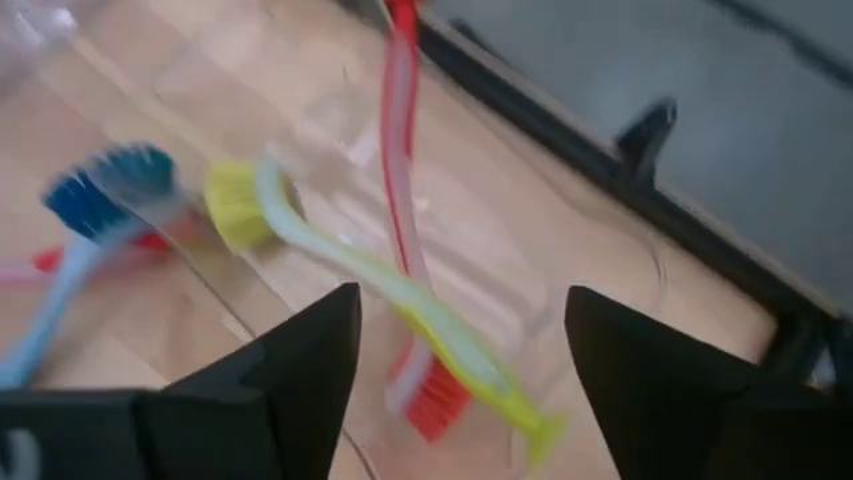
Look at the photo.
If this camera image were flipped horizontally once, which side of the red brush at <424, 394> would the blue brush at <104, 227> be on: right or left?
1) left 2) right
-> 2)
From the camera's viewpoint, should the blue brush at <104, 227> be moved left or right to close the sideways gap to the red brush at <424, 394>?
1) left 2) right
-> 2)
